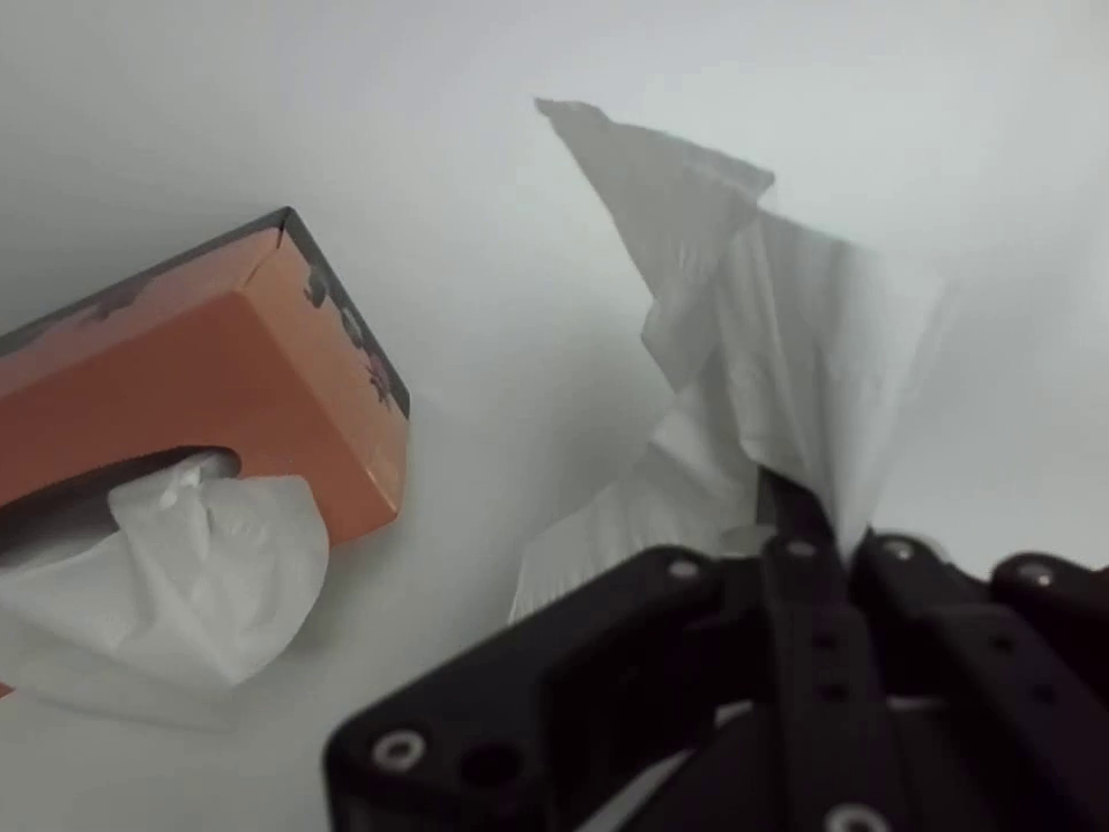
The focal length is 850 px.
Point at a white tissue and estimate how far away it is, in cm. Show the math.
Location: (134, 610)
Endpoints: (13, 687), (324, 523)
Size in the image = √((324 - 13)² + (687 - 523)²) = 352 px
Physical size ≈ 14.5 cm
Distance = focal length × physical size / size in the image = 850 × 14.5 / 352 = 35.0 cm
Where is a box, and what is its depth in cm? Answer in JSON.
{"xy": [222, 354], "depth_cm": 31.7}
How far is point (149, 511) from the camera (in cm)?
32.5
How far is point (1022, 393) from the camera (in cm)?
57.5
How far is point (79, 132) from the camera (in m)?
0.384
